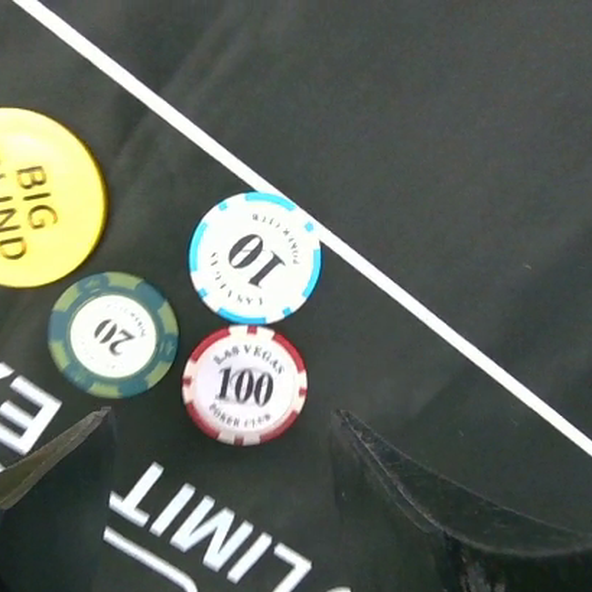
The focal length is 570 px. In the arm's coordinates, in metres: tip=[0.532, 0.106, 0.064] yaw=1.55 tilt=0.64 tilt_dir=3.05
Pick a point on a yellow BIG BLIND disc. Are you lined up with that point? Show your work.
Yellow BIG BLIND disc: at (15, 191)
Where the gripper would land, going straight down: (220, 385)
Offset right in the picture ≈ -0.057 m
Offset up in the picture ≈ 0.062 m
Picture right, in the arm's axes = (cos(yaw), sin(yaw)) = (cos(1.55), sin(1.55)) = (0.021, 1.000)
Picture up, in the arm's axes = (-sin(yaw), cos(yaw)) = (-1.000, 0.021)
Move = offset right × picture right + offset up × picture up = -0.057 × (0.021, 1.000) + 0.062 × (-1.000, 0.021) = (-0.063, -0.056) m
Target = tip + move = (0.532, 0.106) + (-0.063, -0.056) = (0.469, 0.050) m
Length of the move = √((-0.063)² + (-0.056)²) = 0.084 m
Lined up (within 0.02 m)? 0.084 ≥ 0.02, so no
